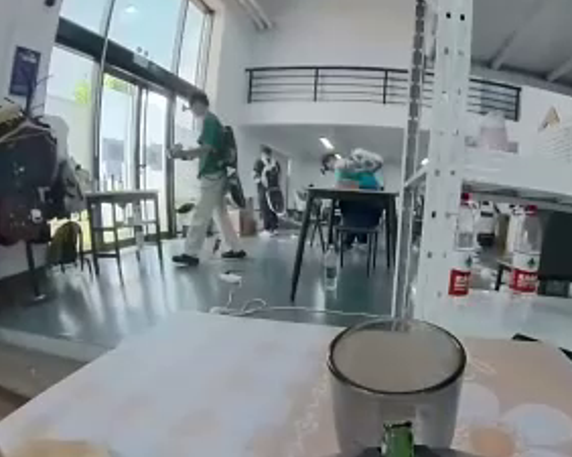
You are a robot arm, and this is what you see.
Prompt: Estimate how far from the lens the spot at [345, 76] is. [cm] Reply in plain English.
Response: The spot at [345, 76] is at a depth of 646 centimetres.

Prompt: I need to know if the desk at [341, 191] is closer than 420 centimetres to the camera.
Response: Yes

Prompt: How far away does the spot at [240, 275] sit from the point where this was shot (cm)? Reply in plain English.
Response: From the viewpoint of this photo, the spot at [240, 275] is 283 centimetres away.

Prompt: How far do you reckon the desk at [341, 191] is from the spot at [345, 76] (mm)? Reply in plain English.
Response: The estimated distance from the spot at [345, 76] to the desk at [341, 191] is 5490 millimetres.

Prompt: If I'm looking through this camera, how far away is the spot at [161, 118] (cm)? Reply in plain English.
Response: The distance between the lens and the spot at [161, 118] is 526 centimetres.

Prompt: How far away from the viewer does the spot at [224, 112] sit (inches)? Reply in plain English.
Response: The camera is separated from the spot at [224, 112] by 251 inches.

